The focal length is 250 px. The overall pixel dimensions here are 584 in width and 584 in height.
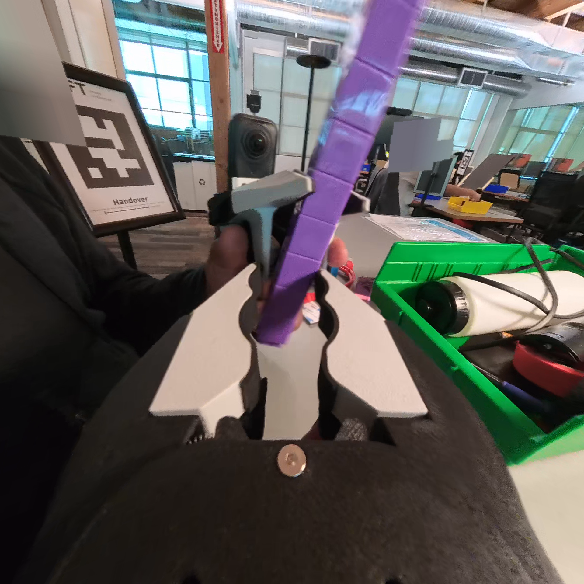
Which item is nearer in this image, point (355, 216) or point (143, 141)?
point (143, 141)

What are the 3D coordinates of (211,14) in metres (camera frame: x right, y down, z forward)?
(-0.708, -2.429, 2.147)

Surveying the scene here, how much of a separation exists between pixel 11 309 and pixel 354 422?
228 mm

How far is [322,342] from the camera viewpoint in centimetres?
28.1

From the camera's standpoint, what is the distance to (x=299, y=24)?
12.745 ft

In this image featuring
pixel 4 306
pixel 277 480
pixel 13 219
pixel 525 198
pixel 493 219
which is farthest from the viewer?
pixel 525 198

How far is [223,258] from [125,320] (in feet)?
0.639

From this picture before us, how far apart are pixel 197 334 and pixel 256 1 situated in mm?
5609

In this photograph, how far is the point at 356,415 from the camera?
68mm

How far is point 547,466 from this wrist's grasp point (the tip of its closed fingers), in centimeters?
24.7

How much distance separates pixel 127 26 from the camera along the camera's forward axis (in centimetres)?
367.5

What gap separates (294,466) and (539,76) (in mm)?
7728

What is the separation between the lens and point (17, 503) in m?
0.133

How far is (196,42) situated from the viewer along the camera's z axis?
4.000 m

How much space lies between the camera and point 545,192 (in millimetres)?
2975

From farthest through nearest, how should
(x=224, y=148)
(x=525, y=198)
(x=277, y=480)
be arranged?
(x=525, y=198)
(x=224, y=148)
(x=277, y=480)

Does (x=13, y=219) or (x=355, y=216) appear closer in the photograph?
(x=13, y=219)

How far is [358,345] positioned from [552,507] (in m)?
0.211

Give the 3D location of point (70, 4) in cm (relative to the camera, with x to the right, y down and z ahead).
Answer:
(-200.0, -259.5, 220.8)

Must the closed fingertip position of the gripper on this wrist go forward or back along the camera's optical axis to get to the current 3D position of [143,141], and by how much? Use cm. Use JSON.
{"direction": "forward", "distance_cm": 42.7}

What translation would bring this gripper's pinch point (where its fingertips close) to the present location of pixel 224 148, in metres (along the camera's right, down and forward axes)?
(-0.726, -1.531, 2.494)

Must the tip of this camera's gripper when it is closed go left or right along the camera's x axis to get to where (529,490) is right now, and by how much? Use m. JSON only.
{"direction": "right", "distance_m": 0.167}

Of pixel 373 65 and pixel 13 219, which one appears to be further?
pixel 13 219

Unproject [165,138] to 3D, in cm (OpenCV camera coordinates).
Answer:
(-214.2, -258.8, 413.3)

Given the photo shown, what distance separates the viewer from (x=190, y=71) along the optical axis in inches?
165.19

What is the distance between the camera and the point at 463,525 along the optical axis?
4.3cm

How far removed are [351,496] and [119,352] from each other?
0.845ft
